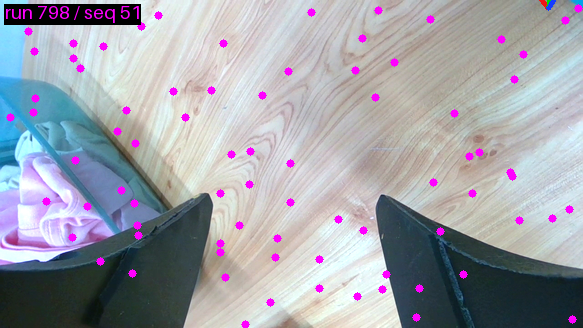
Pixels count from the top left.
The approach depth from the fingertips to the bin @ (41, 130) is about 11.1 cm.
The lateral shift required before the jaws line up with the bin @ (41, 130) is 23.0 cm left.
